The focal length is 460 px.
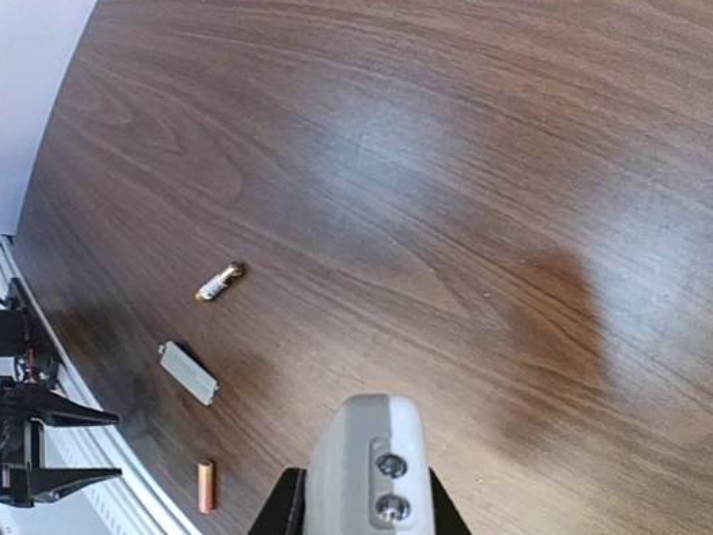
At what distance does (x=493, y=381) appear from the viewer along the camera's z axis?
22.5 cm

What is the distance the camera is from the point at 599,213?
0.666 feet

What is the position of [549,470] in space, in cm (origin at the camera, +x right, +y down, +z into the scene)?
(9.8, 10.4, 20.7)

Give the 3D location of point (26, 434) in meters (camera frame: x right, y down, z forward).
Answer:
(-0.252, 0.133, 0.276)

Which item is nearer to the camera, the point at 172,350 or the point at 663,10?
the point at 663,10

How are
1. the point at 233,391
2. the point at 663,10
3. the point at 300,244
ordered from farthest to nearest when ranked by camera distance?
the point at 233,391 > the point at 300,244 > the point at 663,10

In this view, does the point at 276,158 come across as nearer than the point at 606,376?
No

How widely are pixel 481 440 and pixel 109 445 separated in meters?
0.367

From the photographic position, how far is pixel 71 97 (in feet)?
1.614

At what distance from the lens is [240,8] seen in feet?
1.107

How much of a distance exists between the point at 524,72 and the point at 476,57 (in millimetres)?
30

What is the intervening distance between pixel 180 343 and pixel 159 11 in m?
0.340

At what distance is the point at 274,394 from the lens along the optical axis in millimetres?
294

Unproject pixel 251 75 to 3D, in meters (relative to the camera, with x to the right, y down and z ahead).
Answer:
(-0.080, -0.145, 0.323)

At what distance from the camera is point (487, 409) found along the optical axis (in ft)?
0.740

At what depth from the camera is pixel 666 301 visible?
0.185m

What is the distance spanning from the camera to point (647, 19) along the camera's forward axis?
188 millimetres

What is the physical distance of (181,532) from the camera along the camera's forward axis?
339mm

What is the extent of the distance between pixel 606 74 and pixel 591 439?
0.606 feet

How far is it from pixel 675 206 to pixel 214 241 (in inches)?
11.65

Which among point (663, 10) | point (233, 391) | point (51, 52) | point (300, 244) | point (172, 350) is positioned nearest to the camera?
point (663, 10)

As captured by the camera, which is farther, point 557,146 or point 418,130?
point 418,130

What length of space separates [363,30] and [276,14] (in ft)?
0.287
